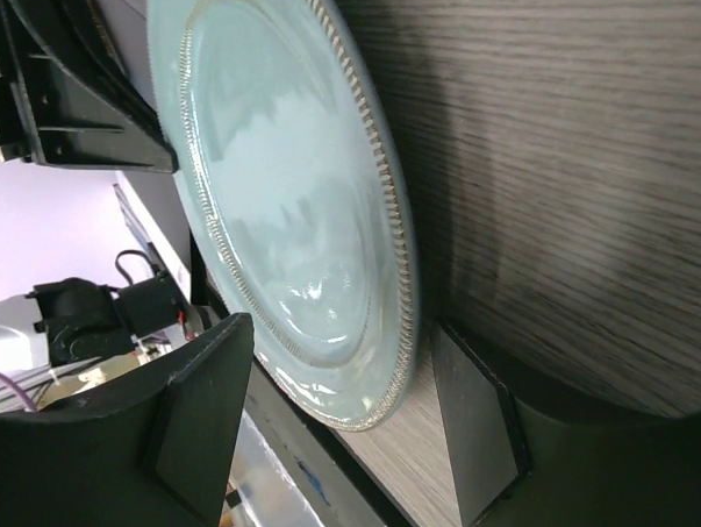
Out of the surface at (416,207) and the surface at (154,434), the one further from the camera is the surface at (416,207).
From the lens, the surface at (470,47) is about 10.6 cm away.
The segment joining the surface at (594,108) and the surface at (470,47) has a length of 3.4 cm.
Between the surface at (201,100) and the surface at (294,495), the one more in the foreground is the surface at (201,100).
The distance separating the surface at (106,9) and the surface at (201,100) is roughly 23.3 cm.
Seen from the camera, the surface at (594,108) lies at a depth of 8.8 cm.
Measured point to point, the surface at (154,434) and the surface at (294,495) are 39.9 cm apart.
In camera coordinates, the surface at (106,9) has a depth of 38.0 cm.
